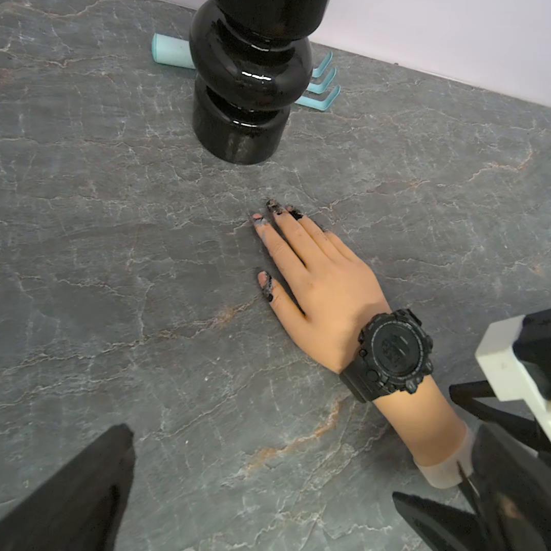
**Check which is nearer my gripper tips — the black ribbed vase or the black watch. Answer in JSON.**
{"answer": "black watch"}

